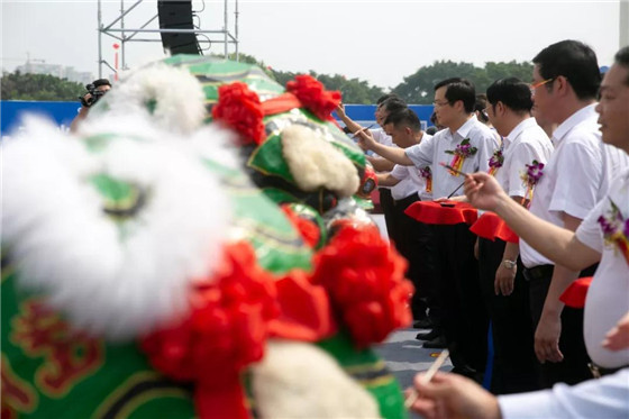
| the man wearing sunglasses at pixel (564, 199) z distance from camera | 3.98 m. |
